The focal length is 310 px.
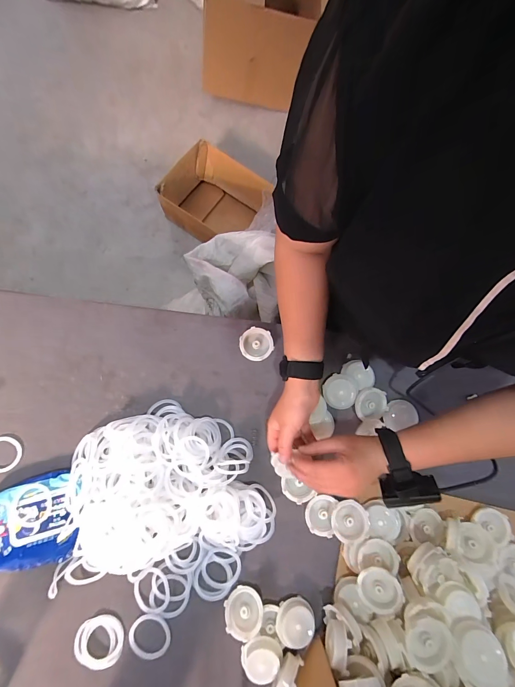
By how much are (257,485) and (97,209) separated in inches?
58.36

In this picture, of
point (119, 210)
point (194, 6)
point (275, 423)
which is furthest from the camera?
point (194, 6)

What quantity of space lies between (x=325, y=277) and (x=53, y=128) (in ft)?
5.659

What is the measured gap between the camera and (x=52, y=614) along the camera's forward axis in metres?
0.453

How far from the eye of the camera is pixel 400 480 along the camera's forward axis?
1.298ft

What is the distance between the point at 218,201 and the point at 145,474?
132.9 centimetres

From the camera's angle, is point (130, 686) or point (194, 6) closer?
point (130, 686)

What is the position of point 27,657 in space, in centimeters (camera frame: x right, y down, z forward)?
(-33.3, 45.4, 44.4)

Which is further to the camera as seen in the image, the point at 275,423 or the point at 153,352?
the point at 153,352

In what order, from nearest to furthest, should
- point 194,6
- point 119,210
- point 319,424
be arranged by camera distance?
point 319,424 < point 119,210 < point 194,6

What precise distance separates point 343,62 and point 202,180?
1430 millimetres

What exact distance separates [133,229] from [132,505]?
4.428ft

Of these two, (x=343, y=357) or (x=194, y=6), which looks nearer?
(x=343, y=357)

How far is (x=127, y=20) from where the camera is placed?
6.305 feet

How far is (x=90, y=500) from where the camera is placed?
1.414 ft

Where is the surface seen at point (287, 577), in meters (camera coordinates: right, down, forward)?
(0.046, 0.365, 0.479)

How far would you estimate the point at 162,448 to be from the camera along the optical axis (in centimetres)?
47.4

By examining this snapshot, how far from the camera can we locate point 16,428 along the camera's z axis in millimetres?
513

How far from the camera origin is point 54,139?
1448 mm

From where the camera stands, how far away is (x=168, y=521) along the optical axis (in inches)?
17.46

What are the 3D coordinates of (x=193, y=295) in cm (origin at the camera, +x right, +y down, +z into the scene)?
(-24.3, -18.1, 116.5)

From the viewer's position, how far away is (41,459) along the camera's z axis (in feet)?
1.649

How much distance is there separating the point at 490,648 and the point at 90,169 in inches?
84.48
